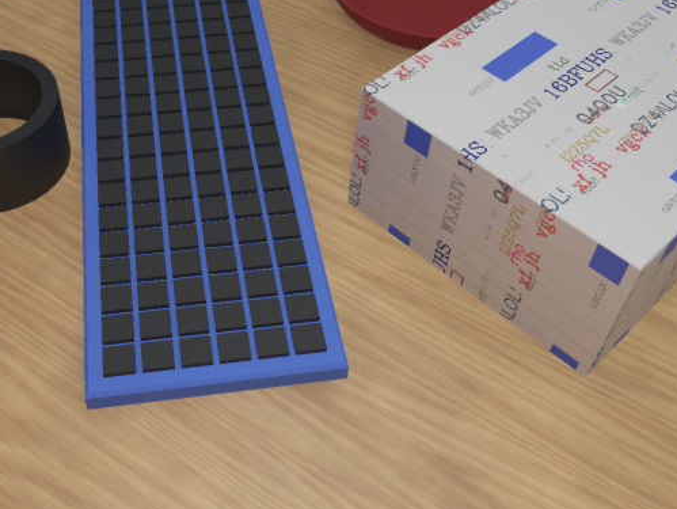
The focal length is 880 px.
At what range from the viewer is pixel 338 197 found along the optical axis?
535mm

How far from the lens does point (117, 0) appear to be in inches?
24.65

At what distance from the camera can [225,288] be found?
0.463m

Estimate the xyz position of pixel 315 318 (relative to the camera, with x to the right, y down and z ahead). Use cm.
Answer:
(-1.2, 3.3, 45.5)

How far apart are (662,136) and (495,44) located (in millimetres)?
103

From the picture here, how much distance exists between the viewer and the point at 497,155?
438 millimetres

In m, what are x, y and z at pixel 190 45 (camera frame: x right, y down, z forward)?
(-0.101, -0.143, 0.593)

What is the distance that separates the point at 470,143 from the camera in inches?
17.43

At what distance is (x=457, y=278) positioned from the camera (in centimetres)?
49.6

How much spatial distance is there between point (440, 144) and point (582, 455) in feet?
0.542

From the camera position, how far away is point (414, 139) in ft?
1.500

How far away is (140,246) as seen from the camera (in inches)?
18.77

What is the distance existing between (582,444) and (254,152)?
0.810ft

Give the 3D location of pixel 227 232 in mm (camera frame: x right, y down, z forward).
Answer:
(-62, -12, 488)

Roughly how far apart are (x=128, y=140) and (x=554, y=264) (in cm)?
26.1

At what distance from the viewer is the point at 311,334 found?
1.471 ft
